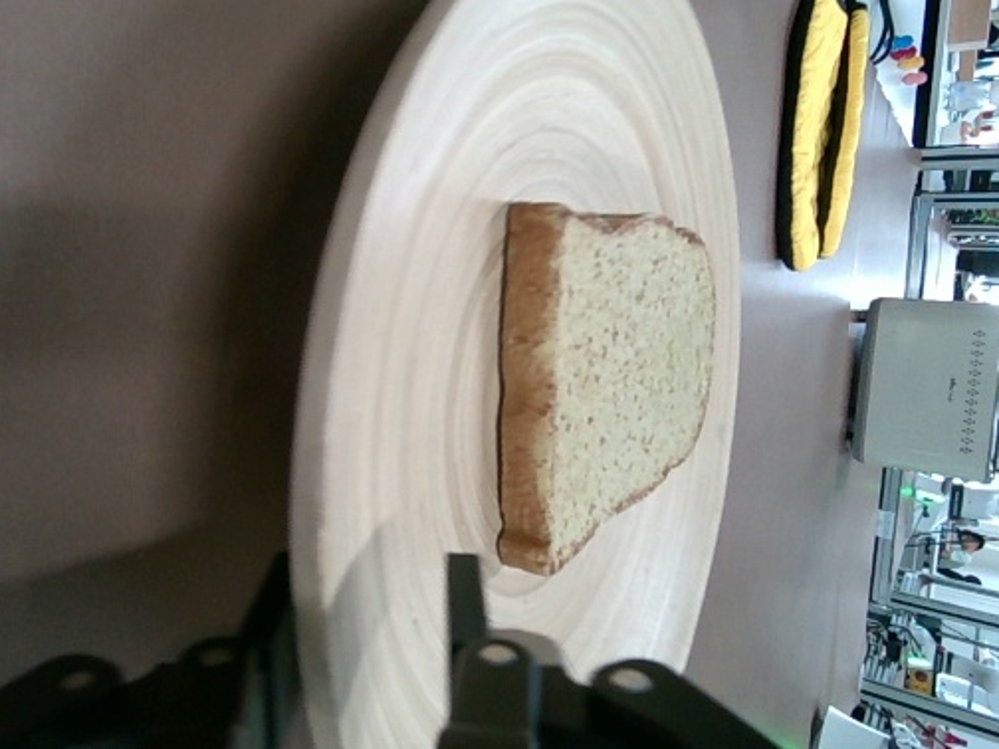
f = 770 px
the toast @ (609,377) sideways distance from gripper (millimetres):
right 73
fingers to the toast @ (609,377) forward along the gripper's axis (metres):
0.103
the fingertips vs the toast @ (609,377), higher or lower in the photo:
lower
